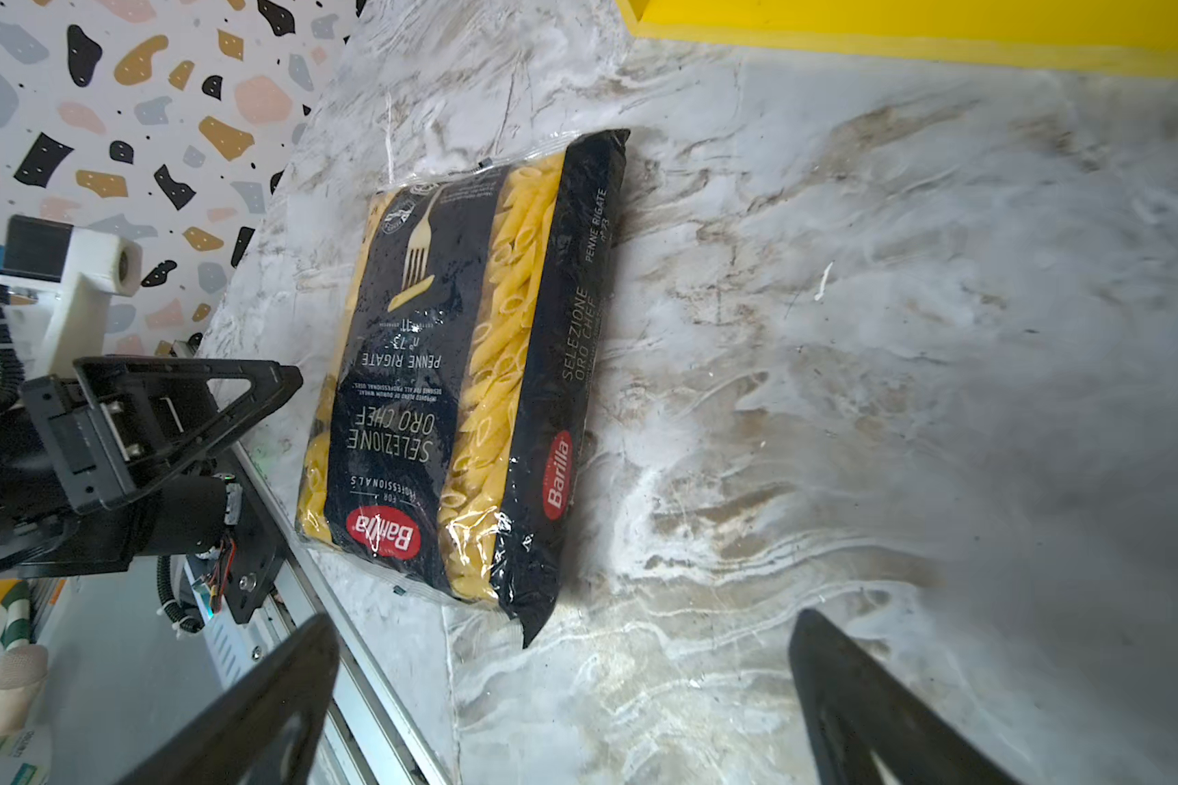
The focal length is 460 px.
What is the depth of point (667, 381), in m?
0.244
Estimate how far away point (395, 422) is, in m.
0.273
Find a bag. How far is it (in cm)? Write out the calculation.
Position in the image: (453, 396)
Opposite edges: (422, 583), (490, 166)
Span in pixels = √((490 - 422)² + (583 - 166)²) = 423 px
True span ≈ 23.3 cm
Distance = focal length · true span / span in pixels = 460 · 23.3 / 423 = 25.3 cm
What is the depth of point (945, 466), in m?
0.177
